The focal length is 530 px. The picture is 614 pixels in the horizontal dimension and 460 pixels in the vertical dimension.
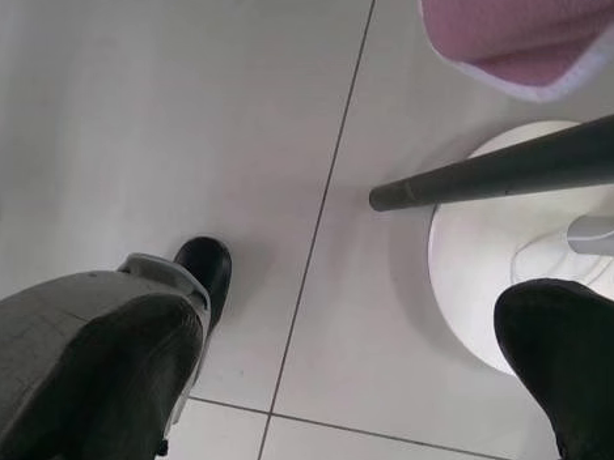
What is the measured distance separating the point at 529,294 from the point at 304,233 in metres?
0.54

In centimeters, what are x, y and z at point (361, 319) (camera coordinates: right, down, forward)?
(6.8, 11.1, 64.9)

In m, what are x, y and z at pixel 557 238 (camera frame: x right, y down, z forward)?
(0.296, 0.010, 0.623)

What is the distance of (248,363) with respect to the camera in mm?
622

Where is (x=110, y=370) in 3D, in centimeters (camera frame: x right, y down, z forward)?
(-2.6, 1.8, 6.8)

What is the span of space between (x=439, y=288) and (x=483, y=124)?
209 millimetres

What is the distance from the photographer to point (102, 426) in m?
0.06

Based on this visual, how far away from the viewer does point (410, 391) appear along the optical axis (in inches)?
26.01

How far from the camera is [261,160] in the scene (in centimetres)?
62.3

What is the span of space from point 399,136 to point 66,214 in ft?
1.31

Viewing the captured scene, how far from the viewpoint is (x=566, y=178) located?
0.726ft

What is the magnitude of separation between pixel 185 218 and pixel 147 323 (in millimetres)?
543

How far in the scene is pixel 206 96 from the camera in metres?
0.62

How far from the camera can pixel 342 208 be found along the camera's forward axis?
0.65 meters

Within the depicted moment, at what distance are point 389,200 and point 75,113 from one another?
0.36 meters

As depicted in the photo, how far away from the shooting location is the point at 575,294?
0.283ft

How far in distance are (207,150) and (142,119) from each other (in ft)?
0.27

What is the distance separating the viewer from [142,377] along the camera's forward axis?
2.91 inches
